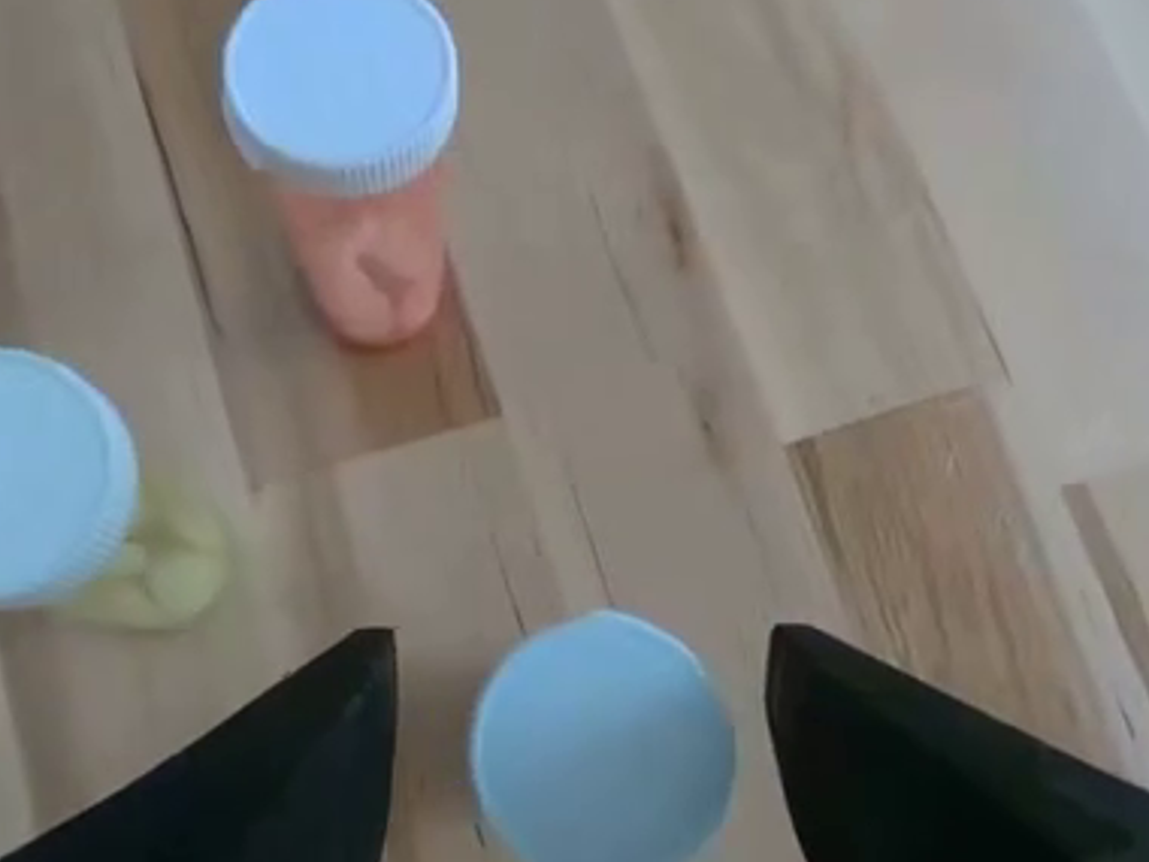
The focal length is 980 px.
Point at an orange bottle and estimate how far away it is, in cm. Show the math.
Location: (340, 58)
Endpoints: (246, 157), (436, 157)
Span in the image = 436 - 246 = 190 px
Physical span ~ 2.1 cm
Depth = focal length * physical span / span in the image = 980 * 2.1 / 190 = 10.8 cm
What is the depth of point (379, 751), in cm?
9.3
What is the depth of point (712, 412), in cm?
16.4
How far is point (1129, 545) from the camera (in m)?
0.16
